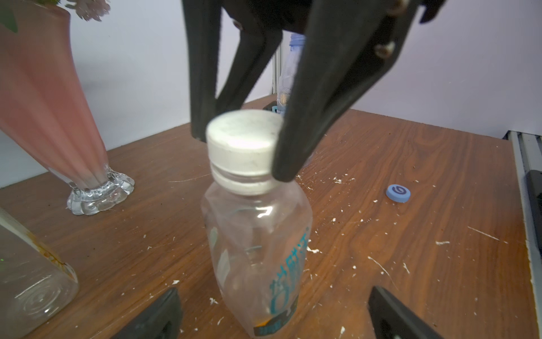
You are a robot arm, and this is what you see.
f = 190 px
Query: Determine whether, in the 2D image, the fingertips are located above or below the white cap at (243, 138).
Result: below
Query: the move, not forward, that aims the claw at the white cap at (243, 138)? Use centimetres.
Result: left by 1.2, up by 6.8
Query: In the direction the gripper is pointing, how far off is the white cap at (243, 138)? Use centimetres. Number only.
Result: 1.7
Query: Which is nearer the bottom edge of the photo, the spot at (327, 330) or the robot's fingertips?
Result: the spot at (327, 330)
